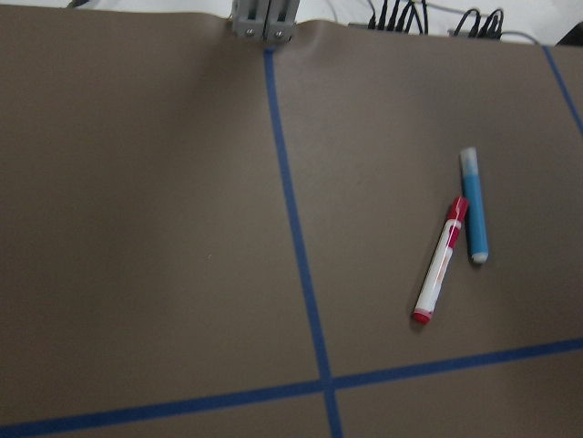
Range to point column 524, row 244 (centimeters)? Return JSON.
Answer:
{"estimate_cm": 44.6}
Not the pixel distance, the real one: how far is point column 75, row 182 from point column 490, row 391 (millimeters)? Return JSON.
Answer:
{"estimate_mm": 407}
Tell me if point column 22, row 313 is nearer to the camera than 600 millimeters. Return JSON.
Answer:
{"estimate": true}
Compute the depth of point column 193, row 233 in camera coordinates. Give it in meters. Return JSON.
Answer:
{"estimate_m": 0.371}
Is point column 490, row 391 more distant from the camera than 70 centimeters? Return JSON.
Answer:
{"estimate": false}
